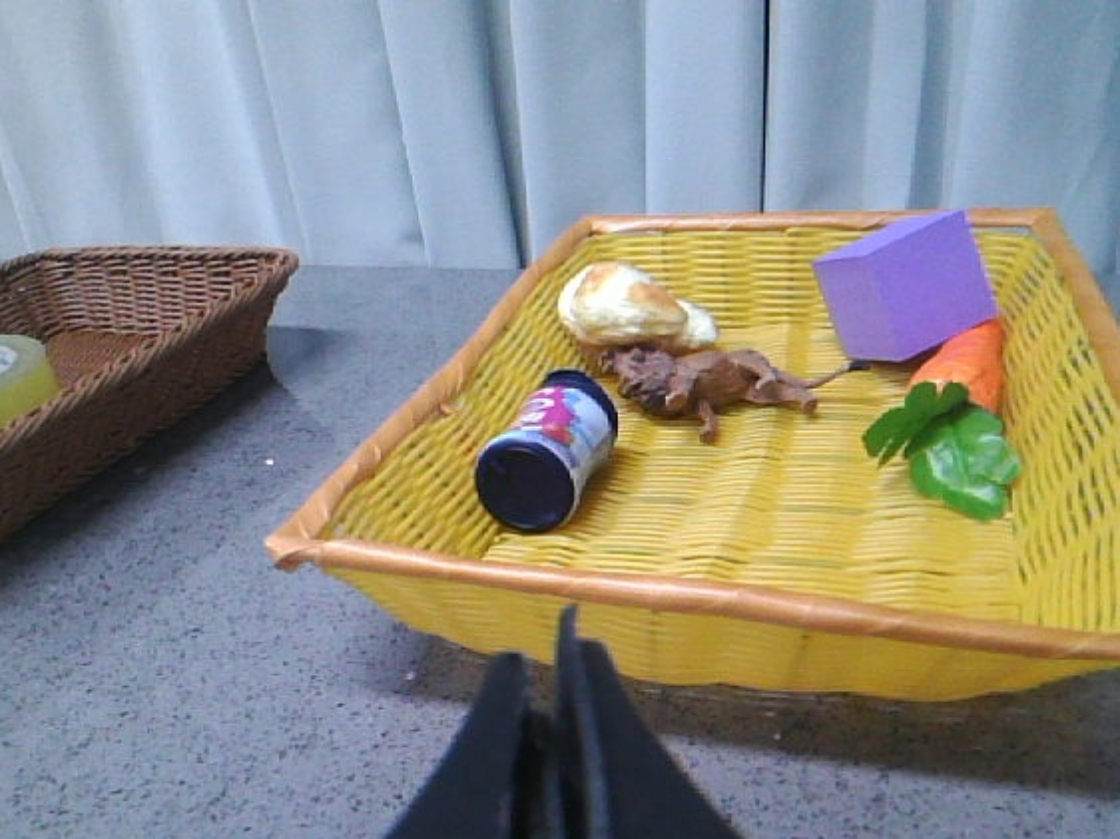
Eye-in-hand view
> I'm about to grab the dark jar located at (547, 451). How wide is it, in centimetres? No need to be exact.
4 centimeters
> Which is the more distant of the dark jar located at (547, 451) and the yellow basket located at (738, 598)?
the dark jar
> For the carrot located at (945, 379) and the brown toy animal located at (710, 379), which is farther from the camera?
the brown toy animal
